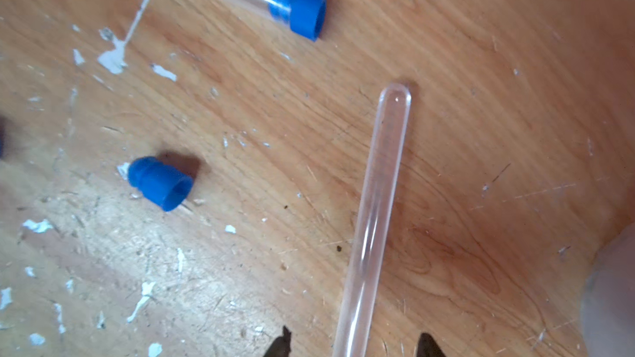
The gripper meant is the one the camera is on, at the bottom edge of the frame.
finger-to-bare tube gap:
61 mm
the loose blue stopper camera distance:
118 mm
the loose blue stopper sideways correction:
79 mm to the left
